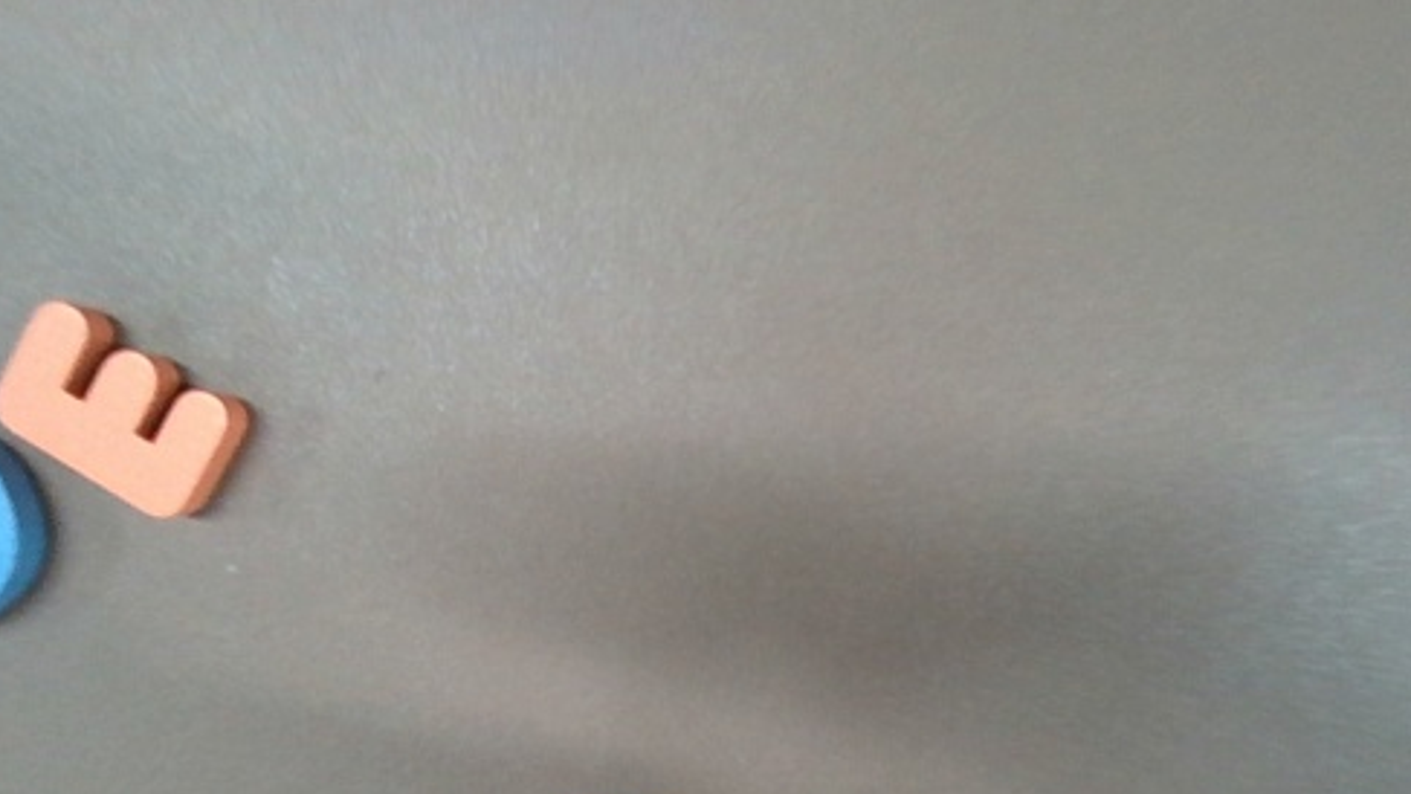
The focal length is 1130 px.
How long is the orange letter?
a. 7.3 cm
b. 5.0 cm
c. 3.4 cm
c. 3.4 cm
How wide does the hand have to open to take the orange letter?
2.0 cm
